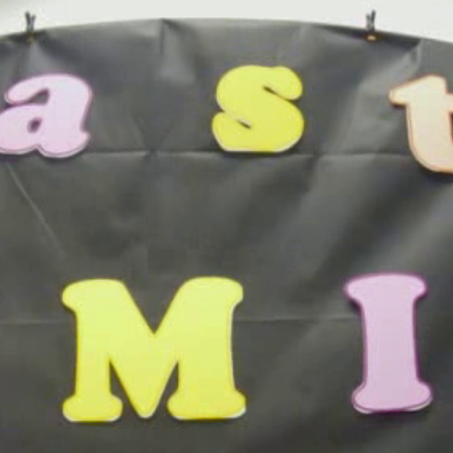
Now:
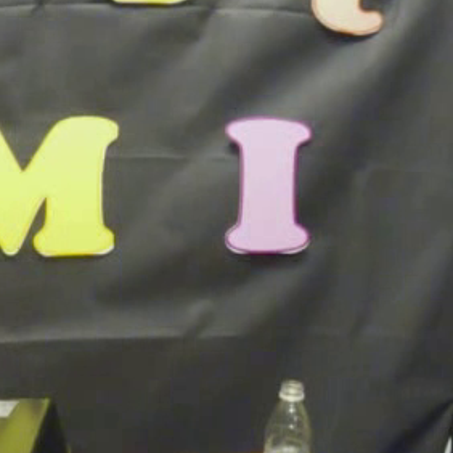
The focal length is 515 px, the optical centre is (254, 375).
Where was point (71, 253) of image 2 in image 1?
[205, 416]
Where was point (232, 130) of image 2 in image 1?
[351, 289]
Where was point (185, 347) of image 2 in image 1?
out of view
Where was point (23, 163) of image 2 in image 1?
[153, 325]
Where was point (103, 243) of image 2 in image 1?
[235, 406]
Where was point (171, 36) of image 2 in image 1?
[282, 187]
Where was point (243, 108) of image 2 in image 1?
[359, 262]
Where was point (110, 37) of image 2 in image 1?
[224, 190]
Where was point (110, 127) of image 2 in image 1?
[234, 288]
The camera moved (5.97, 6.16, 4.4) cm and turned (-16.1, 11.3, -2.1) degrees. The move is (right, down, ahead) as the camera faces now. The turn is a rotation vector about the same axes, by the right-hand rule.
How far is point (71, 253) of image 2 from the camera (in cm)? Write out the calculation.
Same point in image 1: (205, 416)
Lens distortion: too large to triangulate
Depth ≈ 87.8 cm
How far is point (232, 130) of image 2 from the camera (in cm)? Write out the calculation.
Same point in image 1: (351, 289)
Lens distortion: too large to triangulate
Depth ≈ 86.9 cm
